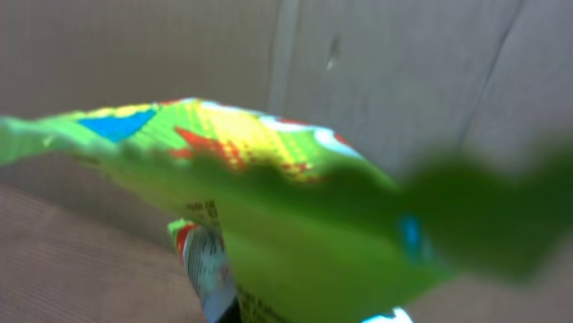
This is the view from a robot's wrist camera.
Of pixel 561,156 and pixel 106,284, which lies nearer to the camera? pixel 561,156
